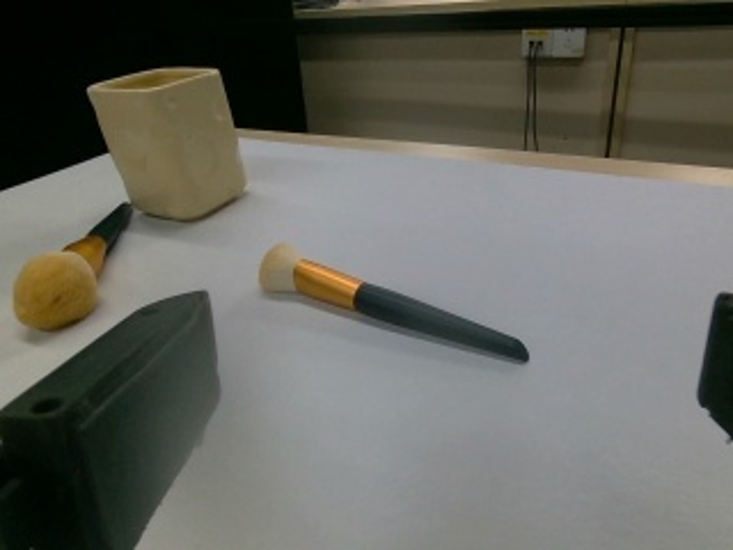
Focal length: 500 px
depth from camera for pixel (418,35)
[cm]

149.6 centimetres

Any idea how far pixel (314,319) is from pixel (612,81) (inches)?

53.6 inches

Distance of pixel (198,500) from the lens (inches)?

7.8 inches

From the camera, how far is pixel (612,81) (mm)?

1310 millimetres

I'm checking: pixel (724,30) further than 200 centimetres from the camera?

no

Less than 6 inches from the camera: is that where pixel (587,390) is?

no

